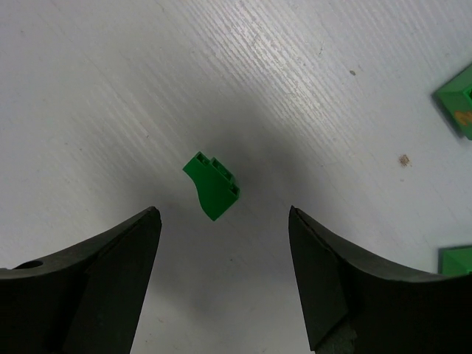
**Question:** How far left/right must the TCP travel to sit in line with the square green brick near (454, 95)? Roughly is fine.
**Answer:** Right by 11 cm.

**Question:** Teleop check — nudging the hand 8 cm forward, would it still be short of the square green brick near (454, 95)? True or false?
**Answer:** False.

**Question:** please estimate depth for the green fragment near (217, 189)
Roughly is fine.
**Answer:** 15 cm.

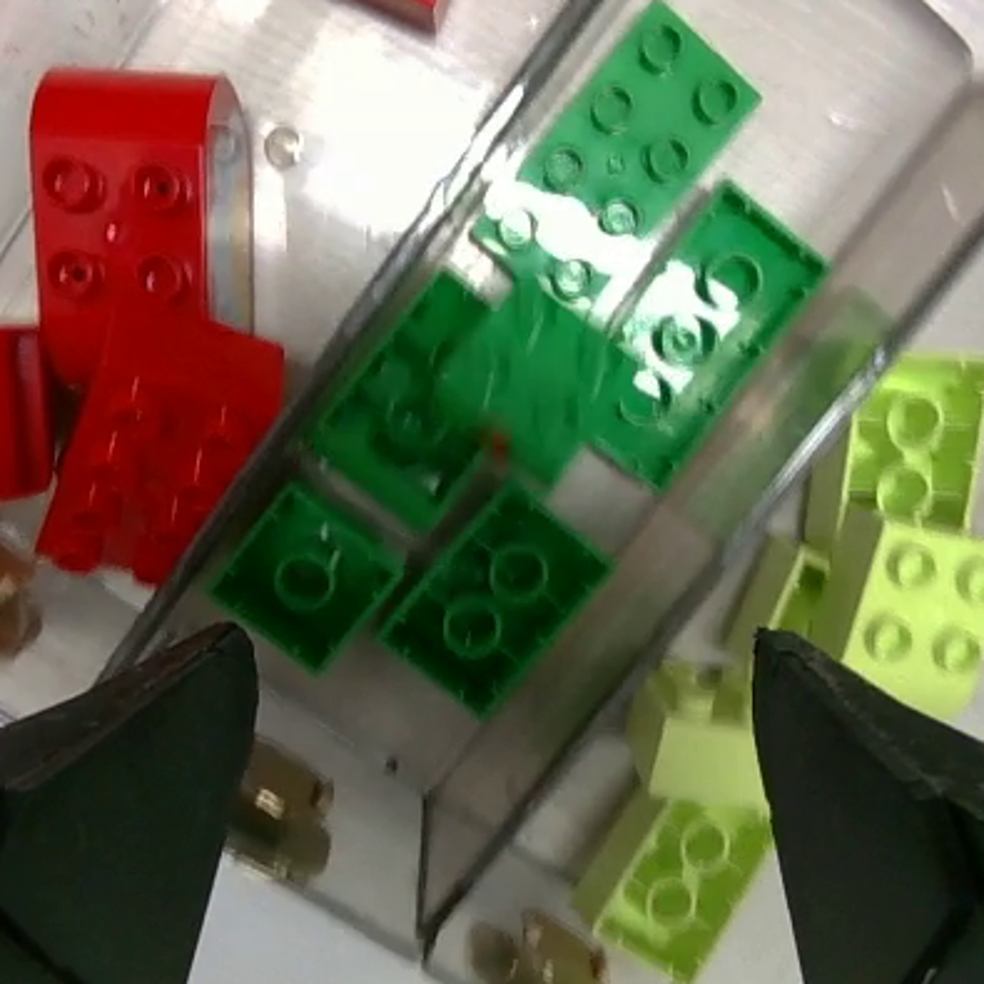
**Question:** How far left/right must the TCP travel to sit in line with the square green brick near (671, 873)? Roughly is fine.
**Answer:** Right by 4 cm.

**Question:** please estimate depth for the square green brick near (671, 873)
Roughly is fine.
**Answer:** 24 cm.

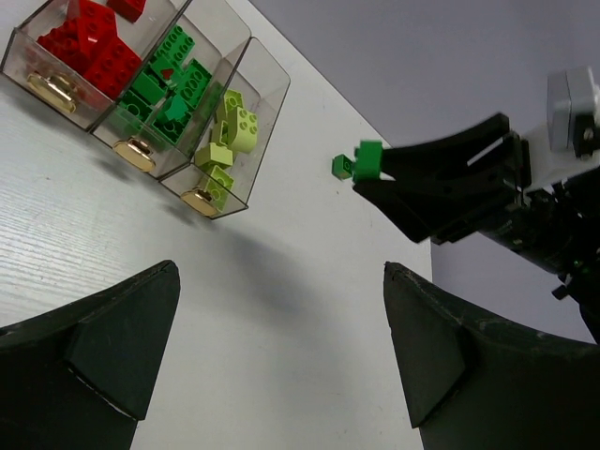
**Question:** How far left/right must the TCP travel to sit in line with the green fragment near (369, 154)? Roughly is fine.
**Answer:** Right by 7 cm.

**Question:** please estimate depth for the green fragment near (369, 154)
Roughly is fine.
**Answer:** 33 cm.

